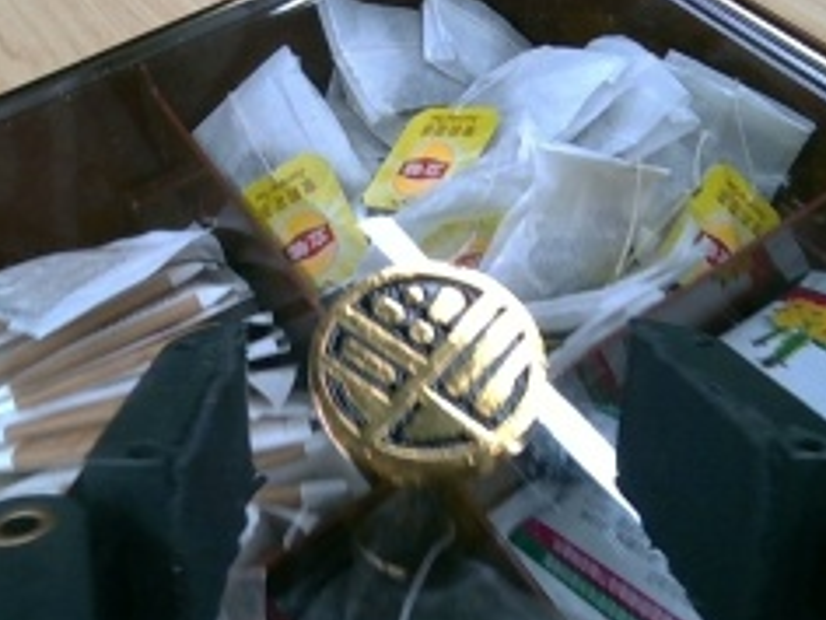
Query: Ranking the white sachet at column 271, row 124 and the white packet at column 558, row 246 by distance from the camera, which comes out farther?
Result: The white sachet.
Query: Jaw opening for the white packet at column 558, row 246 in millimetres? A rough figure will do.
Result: 24 mm.
